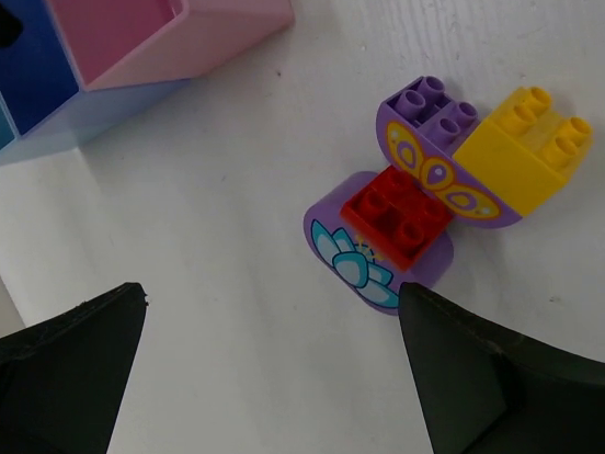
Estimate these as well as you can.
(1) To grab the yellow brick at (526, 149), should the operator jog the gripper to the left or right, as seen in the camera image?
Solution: Right.
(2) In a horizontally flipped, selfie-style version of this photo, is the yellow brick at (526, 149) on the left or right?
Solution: Left.
